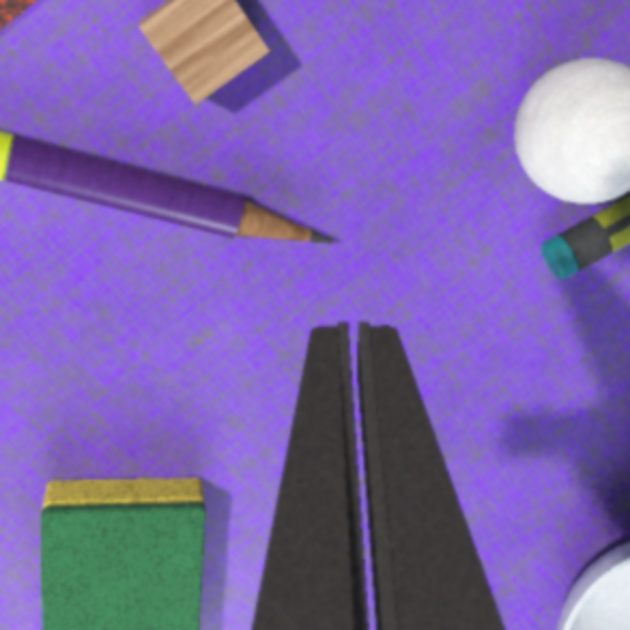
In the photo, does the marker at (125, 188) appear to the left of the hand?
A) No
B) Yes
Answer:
B
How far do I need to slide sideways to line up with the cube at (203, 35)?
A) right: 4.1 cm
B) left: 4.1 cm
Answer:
B
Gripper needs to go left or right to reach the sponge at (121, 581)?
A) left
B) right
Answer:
A
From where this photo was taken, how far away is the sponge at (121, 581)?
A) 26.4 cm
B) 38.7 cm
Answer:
B
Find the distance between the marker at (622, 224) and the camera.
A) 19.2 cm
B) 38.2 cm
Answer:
B
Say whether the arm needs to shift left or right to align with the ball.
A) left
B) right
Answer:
B
